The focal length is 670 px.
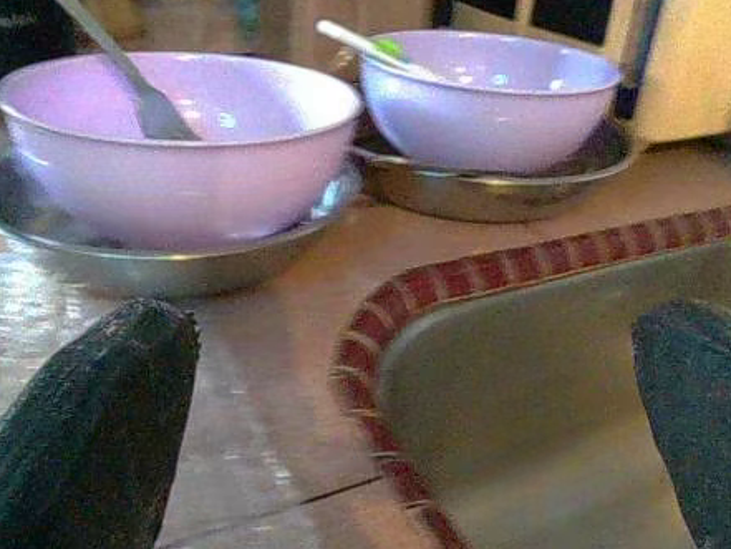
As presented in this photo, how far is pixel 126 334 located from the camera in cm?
8.0

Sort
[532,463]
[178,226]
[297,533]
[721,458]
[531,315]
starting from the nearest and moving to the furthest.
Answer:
[721,458]
[297,533]
[178,226]
[531,315]
[532,463]

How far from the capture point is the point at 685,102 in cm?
39.1

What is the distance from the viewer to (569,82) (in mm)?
389

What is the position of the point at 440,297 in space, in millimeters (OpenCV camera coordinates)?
(32, 10, 291)

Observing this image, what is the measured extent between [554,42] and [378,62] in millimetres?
154

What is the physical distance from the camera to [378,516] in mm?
179

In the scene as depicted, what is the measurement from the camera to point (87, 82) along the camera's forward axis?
1.049 ft

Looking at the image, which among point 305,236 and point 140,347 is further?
point 305,236

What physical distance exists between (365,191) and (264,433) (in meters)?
0.18

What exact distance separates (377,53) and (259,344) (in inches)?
6.96

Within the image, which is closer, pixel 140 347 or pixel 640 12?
pixel 140 347

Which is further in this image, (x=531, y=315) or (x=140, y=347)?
(x=531, y=315)

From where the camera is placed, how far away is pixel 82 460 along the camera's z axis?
6.3cm

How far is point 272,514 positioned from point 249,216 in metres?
0.12

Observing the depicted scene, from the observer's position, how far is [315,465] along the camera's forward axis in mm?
193

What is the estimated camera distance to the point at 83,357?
0.07 meters

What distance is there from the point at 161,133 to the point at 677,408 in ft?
0.95

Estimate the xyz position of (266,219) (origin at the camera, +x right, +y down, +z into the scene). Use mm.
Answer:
(-38, -21, 258)

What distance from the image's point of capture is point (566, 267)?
0.32 m

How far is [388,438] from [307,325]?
6.1 centimetres

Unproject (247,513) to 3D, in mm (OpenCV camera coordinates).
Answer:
(-31, 63, 175)

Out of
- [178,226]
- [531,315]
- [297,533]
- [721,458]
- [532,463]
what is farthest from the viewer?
[532,463]
